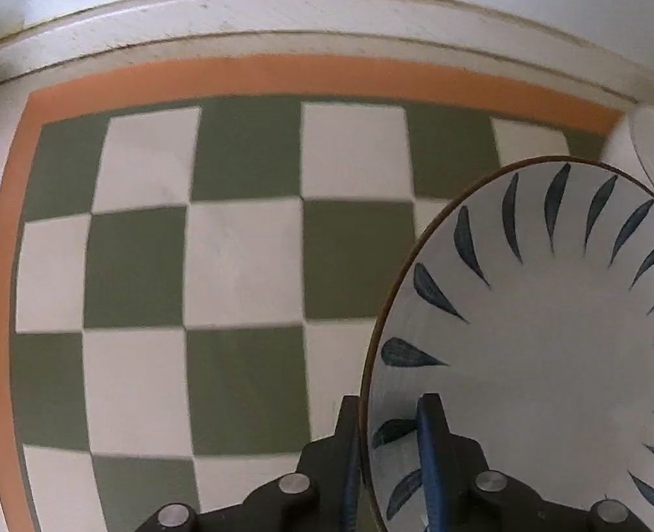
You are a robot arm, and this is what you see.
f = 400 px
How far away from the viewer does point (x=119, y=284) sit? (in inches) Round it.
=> 9 in
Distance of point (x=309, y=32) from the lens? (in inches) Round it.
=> 12 in
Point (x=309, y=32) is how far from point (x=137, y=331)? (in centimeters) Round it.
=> 27 cm
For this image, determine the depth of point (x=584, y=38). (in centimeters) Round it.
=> 28 cm
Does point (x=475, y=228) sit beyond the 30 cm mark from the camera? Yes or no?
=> No
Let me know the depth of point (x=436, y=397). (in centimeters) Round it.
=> 11 cm
